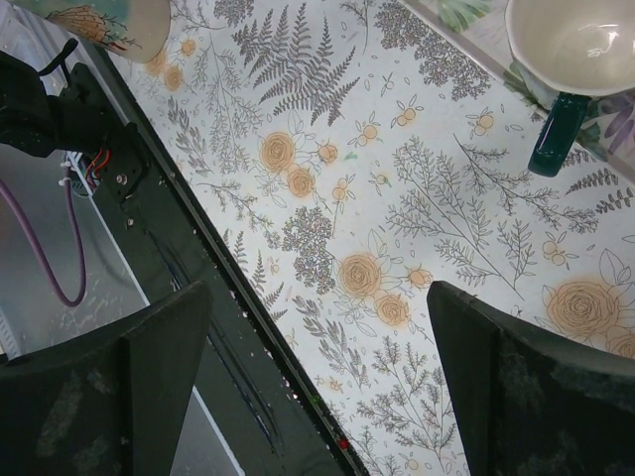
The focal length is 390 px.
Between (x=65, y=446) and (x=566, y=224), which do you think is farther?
(x=566, y=224)

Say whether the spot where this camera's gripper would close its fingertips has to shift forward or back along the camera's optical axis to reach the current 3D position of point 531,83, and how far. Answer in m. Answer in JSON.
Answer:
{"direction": "forward", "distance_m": 0.070}

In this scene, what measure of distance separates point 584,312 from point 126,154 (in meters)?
0.505

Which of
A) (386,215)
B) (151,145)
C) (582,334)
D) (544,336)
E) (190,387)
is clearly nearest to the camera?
(544,336)

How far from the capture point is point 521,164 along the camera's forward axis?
28.7 cm

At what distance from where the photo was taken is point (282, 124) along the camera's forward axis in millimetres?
383

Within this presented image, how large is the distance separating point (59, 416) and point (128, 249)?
18.90 inches

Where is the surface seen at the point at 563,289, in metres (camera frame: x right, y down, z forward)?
(0.175, 0.034, 0.279)

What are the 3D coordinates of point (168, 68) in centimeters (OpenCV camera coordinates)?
(-18.0, -20.3, 45.2)

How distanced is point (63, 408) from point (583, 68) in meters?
0.329

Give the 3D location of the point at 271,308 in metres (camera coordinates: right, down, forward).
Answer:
(-0.052, 0.069, 0.404)

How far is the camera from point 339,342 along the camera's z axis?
0.368 m

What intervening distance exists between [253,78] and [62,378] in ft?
1.250

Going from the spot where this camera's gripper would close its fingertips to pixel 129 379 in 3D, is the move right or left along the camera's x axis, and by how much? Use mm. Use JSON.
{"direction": "left", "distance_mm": 42}

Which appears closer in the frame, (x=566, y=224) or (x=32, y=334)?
(x=566, y=224)

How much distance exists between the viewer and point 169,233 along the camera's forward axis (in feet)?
1.524

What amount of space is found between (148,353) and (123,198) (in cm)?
45.5

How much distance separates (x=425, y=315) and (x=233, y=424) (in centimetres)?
25.8

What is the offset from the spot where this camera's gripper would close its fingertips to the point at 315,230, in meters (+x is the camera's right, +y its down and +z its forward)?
(-0.004, -0.030, 0.224)

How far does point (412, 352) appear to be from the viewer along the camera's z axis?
33.5 centimetres

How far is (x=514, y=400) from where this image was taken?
3.32 inches

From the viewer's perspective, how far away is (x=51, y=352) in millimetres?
82

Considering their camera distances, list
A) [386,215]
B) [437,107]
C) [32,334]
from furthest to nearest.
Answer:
[32,334]
[386,215]
[437,107]

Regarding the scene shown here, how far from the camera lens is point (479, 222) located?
0.995 ft

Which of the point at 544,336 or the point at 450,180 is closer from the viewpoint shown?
the point at 544,336

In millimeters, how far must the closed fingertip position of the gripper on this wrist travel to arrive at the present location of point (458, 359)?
56

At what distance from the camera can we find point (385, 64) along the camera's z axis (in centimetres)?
33.0
